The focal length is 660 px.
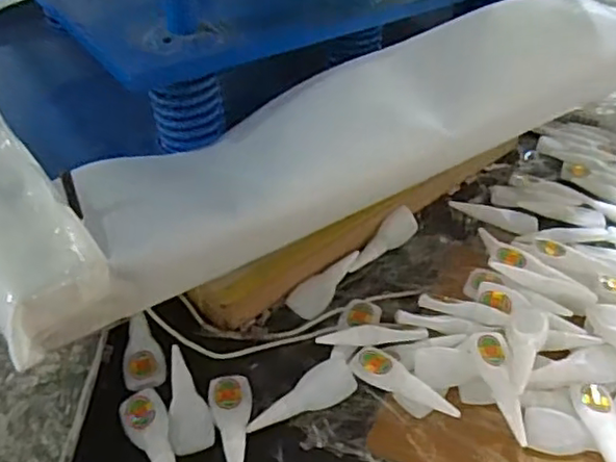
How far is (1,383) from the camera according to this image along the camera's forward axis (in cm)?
46.9

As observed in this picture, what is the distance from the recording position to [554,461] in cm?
44.9

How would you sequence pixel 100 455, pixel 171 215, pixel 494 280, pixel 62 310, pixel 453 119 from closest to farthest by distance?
pixel 62 310
pixel 171 215
pixel 100 455
pixel 453 119
pixel 494 280

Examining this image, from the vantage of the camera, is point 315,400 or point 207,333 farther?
point 207,333

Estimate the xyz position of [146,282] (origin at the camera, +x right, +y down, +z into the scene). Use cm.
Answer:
(-9.5, 3.0, 38.7)

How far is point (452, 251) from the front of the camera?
613 mm

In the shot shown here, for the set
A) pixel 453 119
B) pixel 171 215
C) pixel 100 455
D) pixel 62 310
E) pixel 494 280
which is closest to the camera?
pixel 62 310

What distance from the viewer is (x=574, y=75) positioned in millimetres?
558

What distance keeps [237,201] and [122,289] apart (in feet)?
0.300

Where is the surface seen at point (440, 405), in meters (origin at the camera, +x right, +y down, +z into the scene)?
(0.094, 0.124, 0.464)

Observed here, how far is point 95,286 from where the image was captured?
1.198 feet

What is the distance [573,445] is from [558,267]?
0.163m

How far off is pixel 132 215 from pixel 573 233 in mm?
427

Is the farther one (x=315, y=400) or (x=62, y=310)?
(x=315, y=400)

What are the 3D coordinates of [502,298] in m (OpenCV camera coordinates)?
(0.157, 0.054, 0.527)

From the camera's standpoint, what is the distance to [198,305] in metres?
0.537

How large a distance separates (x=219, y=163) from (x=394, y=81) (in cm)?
14.3

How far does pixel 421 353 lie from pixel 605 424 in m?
0.133

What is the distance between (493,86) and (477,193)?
190 millimetres

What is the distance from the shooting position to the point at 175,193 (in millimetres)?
400

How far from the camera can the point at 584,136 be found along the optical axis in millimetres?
738

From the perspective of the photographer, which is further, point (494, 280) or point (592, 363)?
point (494, 280)

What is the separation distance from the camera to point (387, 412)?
48.1cm
